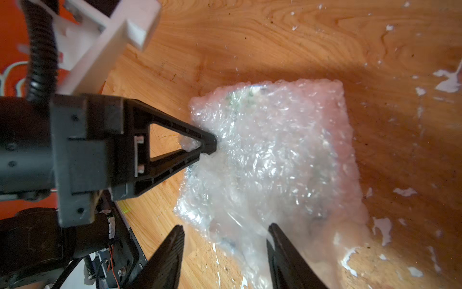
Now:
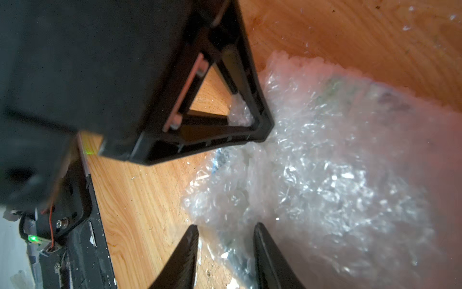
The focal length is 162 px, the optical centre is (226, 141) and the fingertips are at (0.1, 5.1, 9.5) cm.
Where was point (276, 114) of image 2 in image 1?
[213, 131]
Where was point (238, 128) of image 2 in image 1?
[190, 152]
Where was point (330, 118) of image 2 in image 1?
[242, 119]
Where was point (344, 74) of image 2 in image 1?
[234, 89]
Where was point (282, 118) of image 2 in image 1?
[217, 131]
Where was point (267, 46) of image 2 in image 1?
[213, 81]
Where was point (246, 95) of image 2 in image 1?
[182, 133]
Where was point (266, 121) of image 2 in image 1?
[207, 139]
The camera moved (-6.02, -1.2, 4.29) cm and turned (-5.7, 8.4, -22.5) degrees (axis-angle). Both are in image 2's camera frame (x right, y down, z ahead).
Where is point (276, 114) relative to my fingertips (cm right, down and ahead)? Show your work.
Same point in image 1: (213, 131)
Lens distortion: small
Corrected for the turn = (213, 131) rotated by (5.7, -8.4, 22.5) degrees = (197, 106)
Shift in x = 197 − 276 = -79 px
Pixels from centre = 197 − 226 = -29 px
Depth = (focal length × move right − pixels from centre × move ahead) / shift = (162 × (-6.02) − (-29) × 4.29) / (-79) = (-975.24 − (-124.41)) / (-79) = -850.83 / (-79) = 10.8 cm
Right of the camera = (x − centre x) × depth / focal length = (276 − 226) × 10.8 / 162 = 3.3 cm
Down from the camera = (y − centre y) × depth / focal length = (114 − 141) × 10.8 / 162 = -1.8 cm
Offset = (right, down, depth) − fingertips = (3.3, -1.8, 10.8) − (0.1, 5.1, 9.5) = (3.2, -6.9, 1.3) cm
If I closed now, would that point be between the fingertips? no
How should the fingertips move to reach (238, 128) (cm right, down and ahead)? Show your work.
Same point in image 1: (190, 152)
Lens distortion: small
Corrected for the turn = (190, 152) rotated by (5.7, -8.4, 22.5) degrees = (166, 116)
Shift in x = 166 − 238 = -72 px
Pixels from centre = 166 − 226 = -60 px
Depth = (focal length × move right − pixels from centre × move ahead) / shift = (162 × (-6.02) − (-60) × 4.29) / (-72) = (-975.24 − (-257.4)) / (-72) = -717.84 / (-72) = 10.0 cm
Right of the camera = (x − centre x) × depth / focal length = (238 − 226) × 10.0 / 162 = 0.7 cm
Down from the camera = (y − centre y) × depth / focal length = (128 − 141) × 10.0 / 162 = -0.8 cm
Offset = (right, down, depth) − fingertips = (0.7, -0.8, 10.0) − (0.1, 5.1, 9.5) = (0.6, -5.9, 0.5) cm
If I closed now, would that point be between the fingertips? no
